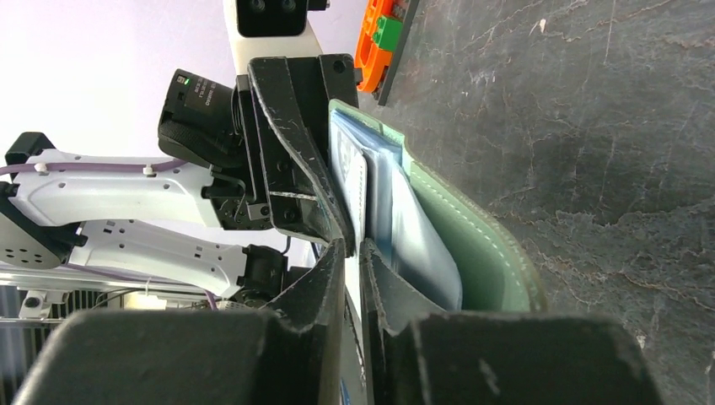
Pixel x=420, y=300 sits 0.085 m from the camera.
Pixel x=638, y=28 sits 0.141 m from the camera.
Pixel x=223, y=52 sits 0.697 m from the camera.
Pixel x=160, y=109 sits 0.711 m from the camera.
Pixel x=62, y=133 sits 0.698 m from the camera.
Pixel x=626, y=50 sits 0.144 m from the camera.
